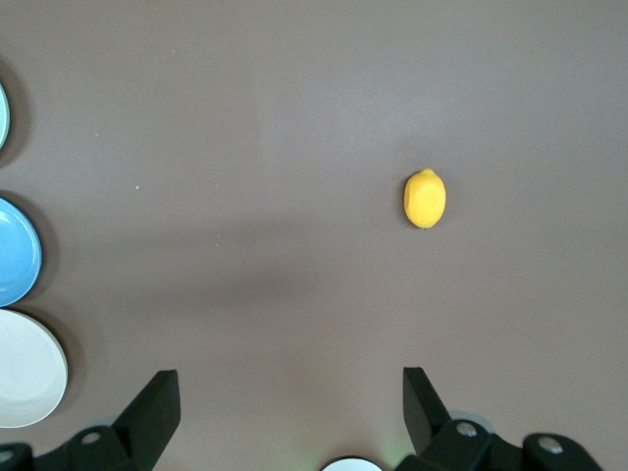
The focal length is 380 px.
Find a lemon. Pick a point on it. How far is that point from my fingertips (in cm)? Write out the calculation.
Where the fingertips would meet: pixel (291, 375), depth ~ 16.4 cm
Lemon: pixel (424, 200), depth ~ 56.6 cm
Forward = object depth - fingertip depth = 56.6 - 16.4 = 40.2 cm
Right of the fingertips ~ 17.2 cm
Down from the fingertips ~ -11.4 cm
Total distance = sqrt(forward**2 + right**2 + down**2) = sqrt(40.2**2 + 17.2**2 + (-11.4)**2) = 45.2 cm
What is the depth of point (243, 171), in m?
0.608
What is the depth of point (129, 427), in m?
0.113
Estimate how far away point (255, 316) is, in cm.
65.8
